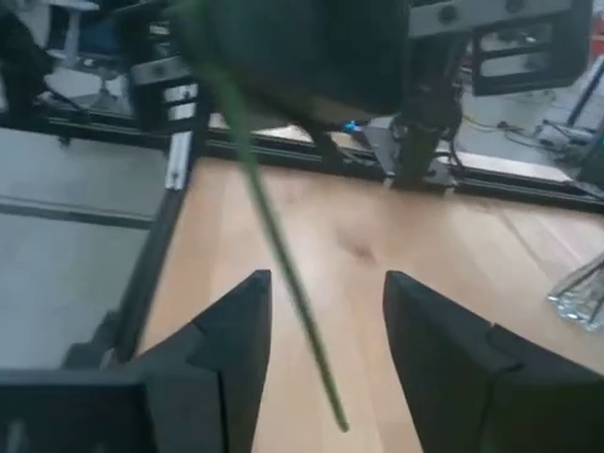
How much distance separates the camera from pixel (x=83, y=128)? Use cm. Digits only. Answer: 57.8
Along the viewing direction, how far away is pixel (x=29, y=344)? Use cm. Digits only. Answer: 115.4
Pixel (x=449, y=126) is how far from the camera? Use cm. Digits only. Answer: 61.2
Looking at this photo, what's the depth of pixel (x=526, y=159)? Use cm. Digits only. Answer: 345.1
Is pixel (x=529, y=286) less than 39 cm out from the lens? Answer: No
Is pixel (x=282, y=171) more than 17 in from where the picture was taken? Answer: Yes
